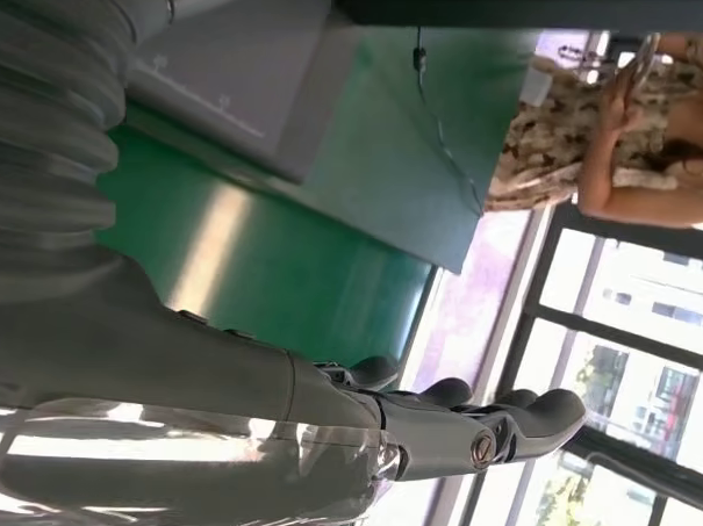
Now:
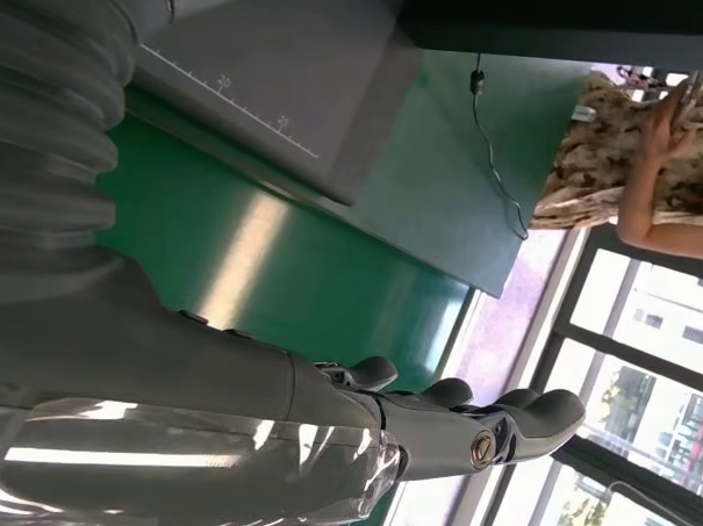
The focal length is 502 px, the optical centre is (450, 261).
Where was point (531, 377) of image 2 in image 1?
[505, 360]
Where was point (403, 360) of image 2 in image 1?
[370, 341]
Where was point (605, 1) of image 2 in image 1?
out of view
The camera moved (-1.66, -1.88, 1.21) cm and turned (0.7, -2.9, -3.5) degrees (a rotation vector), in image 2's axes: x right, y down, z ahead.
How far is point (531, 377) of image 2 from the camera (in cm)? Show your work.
Match in image 1: (505, 360)
Lens distortion: small
With the camera's turn undone = (505, 360) rotated by (-0.7, 2.9, 3.5) degrees = (525, 371)
Shift in x = 525 - 531 = -6 px, too small to triangulate
Depth by eye ≈ 214.0 cm
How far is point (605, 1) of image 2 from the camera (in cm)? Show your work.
Match in image 1: out of view, so can't triangulate
Depth by eye ≈ 27.3 cm
